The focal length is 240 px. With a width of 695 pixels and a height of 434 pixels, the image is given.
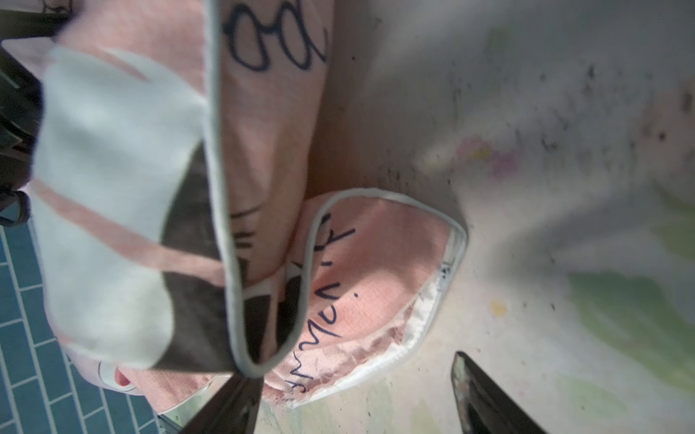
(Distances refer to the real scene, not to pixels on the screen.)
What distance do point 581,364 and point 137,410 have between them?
94.9cm

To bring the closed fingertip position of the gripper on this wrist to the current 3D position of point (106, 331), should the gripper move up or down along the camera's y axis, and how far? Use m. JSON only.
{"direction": "up", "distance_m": 0.022}

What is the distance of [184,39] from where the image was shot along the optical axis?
0.198 ft

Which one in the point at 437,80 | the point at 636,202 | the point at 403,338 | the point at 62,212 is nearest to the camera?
the point at 62,212

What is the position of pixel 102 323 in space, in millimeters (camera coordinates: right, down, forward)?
(-68, 26, 67)

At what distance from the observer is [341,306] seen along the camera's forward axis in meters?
0.133

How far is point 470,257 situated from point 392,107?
0.282 feet

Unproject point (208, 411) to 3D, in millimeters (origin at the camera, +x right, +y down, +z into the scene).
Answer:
(-38, 49, 67)

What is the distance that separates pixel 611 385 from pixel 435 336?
0.234 ft

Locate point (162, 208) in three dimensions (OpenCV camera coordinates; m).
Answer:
(-0.048, -0.003, 0.062)

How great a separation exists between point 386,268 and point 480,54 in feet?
0.332

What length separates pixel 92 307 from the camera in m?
0.067

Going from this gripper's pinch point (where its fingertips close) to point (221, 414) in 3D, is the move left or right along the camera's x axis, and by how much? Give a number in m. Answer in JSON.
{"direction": "left", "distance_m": 0.035}

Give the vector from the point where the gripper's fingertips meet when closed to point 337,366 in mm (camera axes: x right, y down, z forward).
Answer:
(-9, 54, 93)

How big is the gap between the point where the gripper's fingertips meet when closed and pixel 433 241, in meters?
0.066

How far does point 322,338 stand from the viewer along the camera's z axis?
147mm

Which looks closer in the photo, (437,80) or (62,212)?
(62,212)

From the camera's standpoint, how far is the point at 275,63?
72 mm

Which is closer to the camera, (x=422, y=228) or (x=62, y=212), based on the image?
(x=62, y=212)

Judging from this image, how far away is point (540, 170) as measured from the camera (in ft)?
0.336

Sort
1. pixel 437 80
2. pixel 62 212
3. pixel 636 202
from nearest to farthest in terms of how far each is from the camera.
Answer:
pixel 62 212 → pixel 636 202 → pixel 437 80

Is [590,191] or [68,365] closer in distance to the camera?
[590,191]

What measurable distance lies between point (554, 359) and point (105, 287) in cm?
17.0

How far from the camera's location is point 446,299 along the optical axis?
0.134 meters

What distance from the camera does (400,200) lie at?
12.7 cm

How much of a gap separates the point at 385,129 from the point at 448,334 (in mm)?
114

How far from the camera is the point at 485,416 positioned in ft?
0.228
